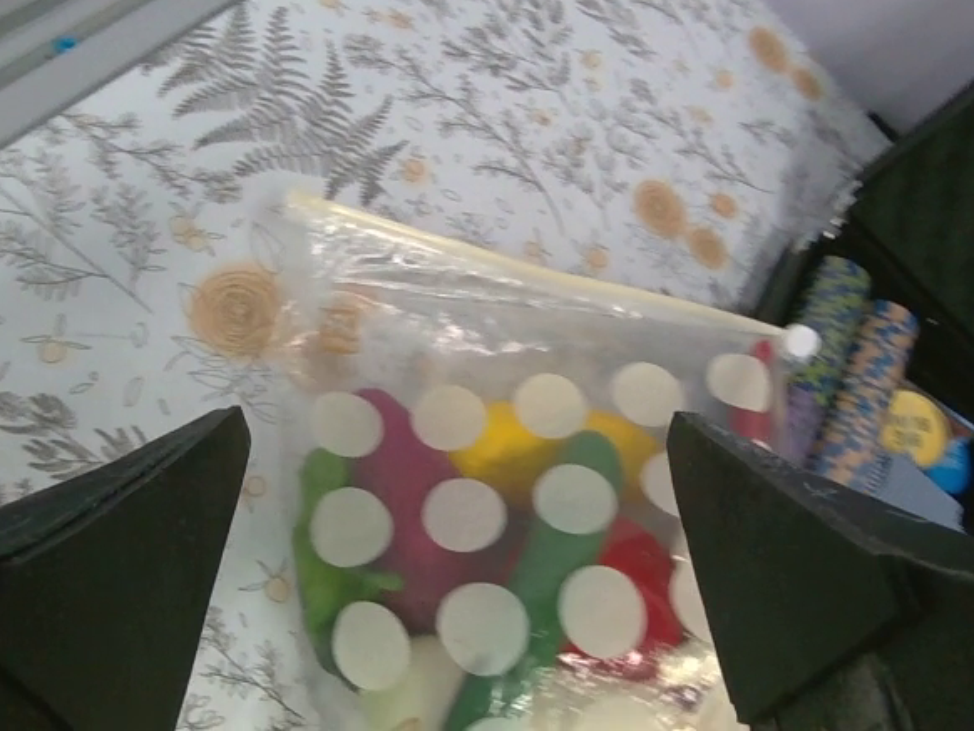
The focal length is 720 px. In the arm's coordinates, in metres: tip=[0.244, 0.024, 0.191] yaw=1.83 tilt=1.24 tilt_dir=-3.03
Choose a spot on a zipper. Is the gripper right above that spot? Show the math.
Zipper: pixel (514, 268)
Going straight down, the gripper lands at: (307, 497)
Error right in the image ~ 0.088 m
Error up in the image ~ 0.110 m
Image right, in the arm's axes = (cos(yaw), sin(yaw)) = (cos(1.83), sin(1.83)) = (-0.256, 0.967)
Image up, in the arm's axes = (-sin(yaw), cos(yaw)) = (-0.967, -0.256)
Move = error right * image right + error up * image up = 0.088 * (-0.256, 0.967) + 0.110 * (-0.967, -0.256) = (-0.129, 0.057) m
New position = tip + move = (0.244, 0.024) + (-0.129, 0.057) = (0.115, 0.081) m
Distance to move = sqrt((-0.129)**2 + 0.057**2) = 0.141 m
Lined up (within 0.02 m)? 0.141 >= 0.02, so no
